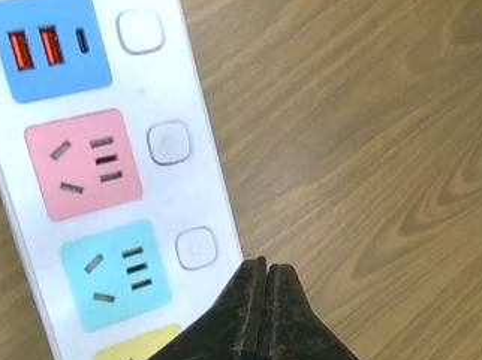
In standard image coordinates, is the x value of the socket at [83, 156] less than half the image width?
Yes
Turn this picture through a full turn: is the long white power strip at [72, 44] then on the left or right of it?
Left
